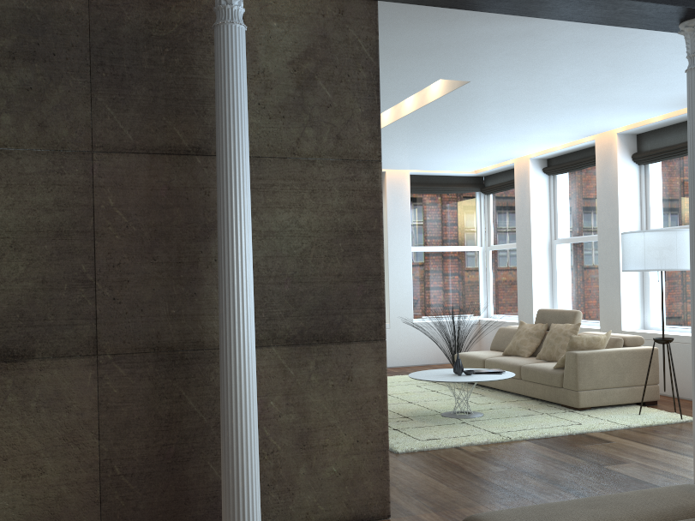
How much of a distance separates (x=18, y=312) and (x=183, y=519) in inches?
52.0

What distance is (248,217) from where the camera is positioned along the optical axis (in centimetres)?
374

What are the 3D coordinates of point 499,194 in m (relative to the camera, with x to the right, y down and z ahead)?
(2.43, -1.05, 12.20)

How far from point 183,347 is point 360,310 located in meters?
0.98

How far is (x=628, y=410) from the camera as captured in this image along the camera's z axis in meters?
7.34

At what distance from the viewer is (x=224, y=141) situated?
146 inches

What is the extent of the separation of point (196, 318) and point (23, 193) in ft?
3.36

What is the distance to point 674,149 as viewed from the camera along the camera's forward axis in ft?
27.6

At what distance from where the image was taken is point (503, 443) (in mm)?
6078

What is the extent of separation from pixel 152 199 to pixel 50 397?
3.56ft

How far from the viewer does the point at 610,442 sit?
6.01 meters

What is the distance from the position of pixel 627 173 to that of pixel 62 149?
710 cm

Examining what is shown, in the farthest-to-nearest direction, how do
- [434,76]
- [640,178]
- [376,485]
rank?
[640,178] > [434,76] > [376,485]

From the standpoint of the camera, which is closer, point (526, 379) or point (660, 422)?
point (660, 422)

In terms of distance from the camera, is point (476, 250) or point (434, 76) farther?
point (476, 250)

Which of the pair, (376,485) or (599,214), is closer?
(376,485)

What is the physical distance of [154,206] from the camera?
3.85 m

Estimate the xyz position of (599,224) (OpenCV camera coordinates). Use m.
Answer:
(3.07, -0.43, 9.27)

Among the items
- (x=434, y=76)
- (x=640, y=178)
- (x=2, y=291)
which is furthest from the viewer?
(x=640, y=178)

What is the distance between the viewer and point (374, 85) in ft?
14.0

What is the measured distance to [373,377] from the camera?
4.21 m

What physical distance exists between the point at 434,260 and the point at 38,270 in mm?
9036

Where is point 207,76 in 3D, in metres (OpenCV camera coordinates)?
(-0.72, -0.95, 3.97)
